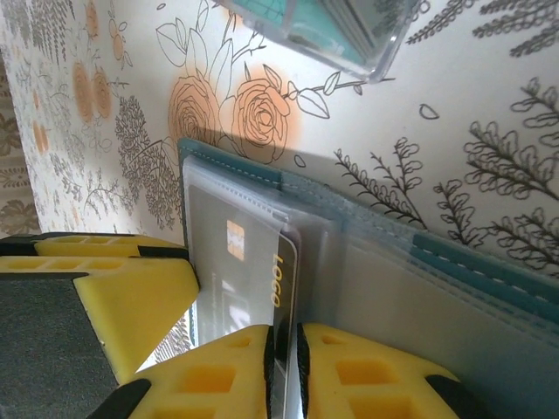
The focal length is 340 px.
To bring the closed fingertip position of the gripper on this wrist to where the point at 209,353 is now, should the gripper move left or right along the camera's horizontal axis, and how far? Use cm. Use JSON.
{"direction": "left", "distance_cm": 1.7}

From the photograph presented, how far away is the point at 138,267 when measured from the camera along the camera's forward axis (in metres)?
0.11

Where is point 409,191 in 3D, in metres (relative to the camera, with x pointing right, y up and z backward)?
(0.027, 0.004, -0.074)

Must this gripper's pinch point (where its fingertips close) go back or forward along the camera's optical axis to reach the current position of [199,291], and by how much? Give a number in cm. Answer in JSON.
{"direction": "forward", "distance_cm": 4.0}

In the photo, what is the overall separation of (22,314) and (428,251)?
0.349 ft

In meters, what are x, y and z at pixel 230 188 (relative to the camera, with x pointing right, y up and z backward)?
(-0.015, 0.006, -0.099)

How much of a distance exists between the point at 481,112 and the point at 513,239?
24 mm

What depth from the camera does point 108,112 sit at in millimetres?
200

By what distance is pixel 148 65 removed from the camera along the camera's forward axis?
0.493 ft

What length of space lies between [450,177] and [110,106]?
192 mm

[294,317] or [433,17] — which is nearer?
[433,17]

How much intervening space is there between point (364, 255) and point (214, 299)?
71 millimetres

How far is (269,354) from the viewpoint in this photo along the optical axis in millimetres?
81

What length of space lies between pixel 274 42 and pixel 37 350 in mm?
109

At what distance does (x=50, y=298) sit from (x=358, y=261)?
8.6 cm

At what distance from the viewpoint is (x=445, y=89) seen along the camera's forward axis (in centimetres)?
6.4

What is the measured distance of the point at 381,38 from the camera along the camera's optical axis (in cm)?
6.9

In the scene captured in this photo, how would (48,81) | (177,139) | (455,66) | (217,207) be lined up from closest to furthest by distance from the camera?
(455,66), (217,207), (177,139), (48,81)

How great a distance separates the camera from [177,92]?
0.14 metres

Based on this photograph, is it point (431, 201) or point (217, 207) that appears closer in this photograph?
point (431, 201)

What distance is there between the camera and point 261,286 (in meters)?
0.10

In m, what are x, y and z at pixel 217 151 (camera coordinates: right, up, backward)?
(-0.022, 0.020, -0.118)

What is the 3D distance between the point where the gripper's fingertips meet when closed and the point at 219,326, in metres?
0.04

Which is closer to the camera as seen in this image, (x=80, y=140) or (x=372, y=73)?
(x=372, y=73)

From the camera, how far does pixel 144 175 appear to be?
180mm

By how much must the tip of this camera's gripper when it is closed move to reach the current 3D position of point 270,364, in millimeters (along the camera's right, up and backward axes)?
(-4, -3, 9)

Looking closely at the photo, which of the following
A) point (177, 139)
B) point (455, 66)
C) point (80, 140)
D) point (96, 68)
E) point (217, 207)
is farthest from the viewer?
point (80, 140)
